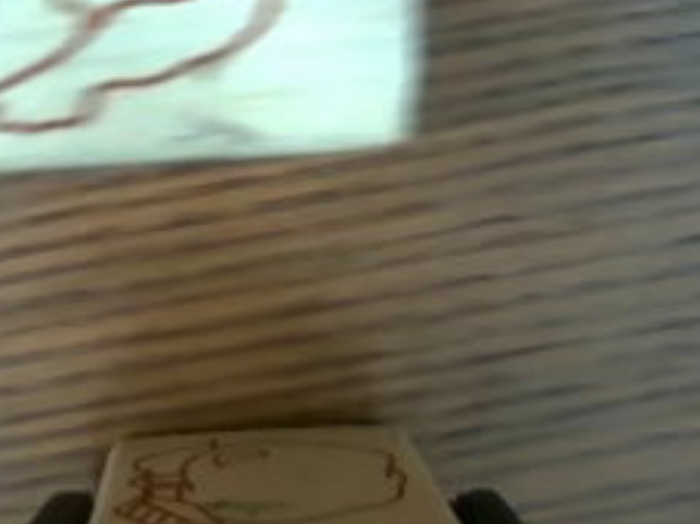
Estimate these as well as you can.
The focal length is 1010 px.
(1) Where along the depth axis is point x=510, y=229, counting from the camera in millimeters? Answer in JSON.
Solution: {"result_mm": 103}
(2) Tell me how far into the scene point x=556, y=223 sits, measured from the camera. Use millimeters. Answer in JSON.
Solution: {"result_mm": 103}
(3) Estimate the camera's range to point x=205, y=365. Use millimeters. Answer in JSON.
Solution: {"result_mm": 101}
